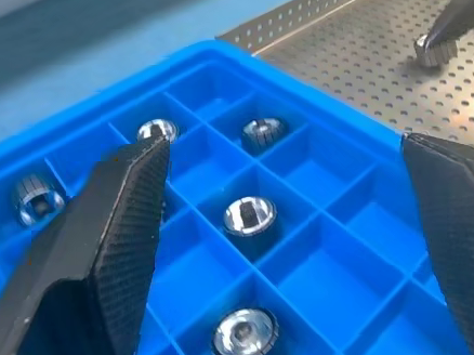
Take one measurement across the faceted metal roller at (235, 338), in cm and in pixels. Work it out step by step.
Physical size ≈ 3.2 cm
Endpoints: (212, 338), (277, 338)
Size in the image = 277 − 212 = 65 px
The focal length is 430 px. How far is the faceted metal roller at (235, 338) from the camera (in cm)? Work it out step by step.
Depth = focal length × physical size / size in the image = 430 × 3.2 / 65 = 21.2 cm
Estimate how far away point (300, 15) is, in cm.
50.4
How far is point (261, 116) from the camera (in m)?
0.34
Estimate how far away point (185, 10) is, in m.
0.57
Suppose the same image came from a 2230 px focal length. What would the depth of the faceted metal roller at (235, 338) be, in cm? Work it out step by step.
Depth = focal length × physical size / size in the image = 2230 × 3.2 / 65 = 109.8 cm
